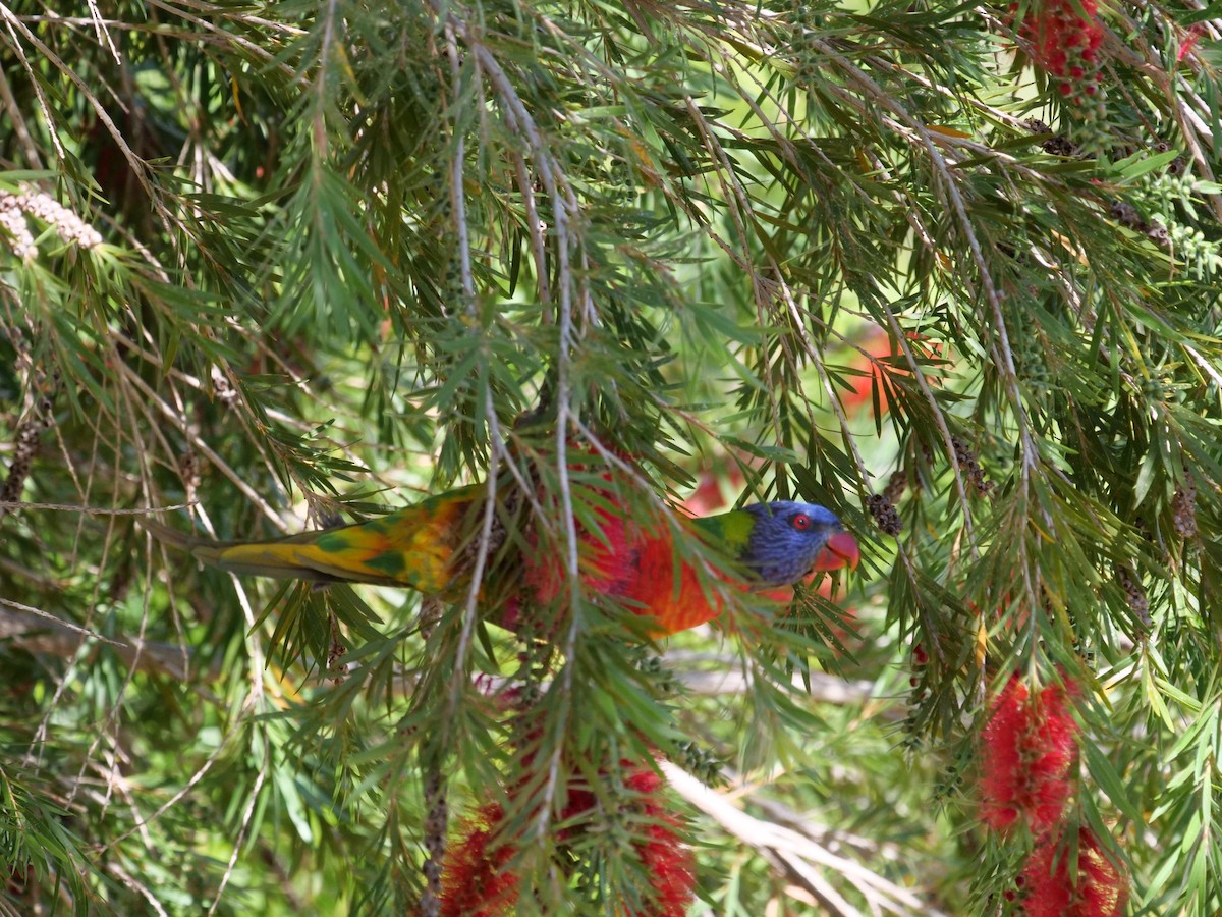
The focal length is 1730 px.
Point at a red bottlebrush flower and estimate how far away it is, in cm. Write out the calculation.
Location: (1026, 757)
Edges: (1008, 826), (1040, 691)
Span in the image = sqrt((1040 - 1008)**2 + (826 - 691)**2) = 139 px
Physical span ~ 5.4 cm
Distance from the camera = focal length * physical span / span in the image = 1730 * 5.4 / 139 = 67.2 cm
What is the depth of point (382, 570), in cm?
70.0
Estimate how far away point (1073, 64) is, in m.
0.727
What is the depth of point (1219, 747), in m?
0.770
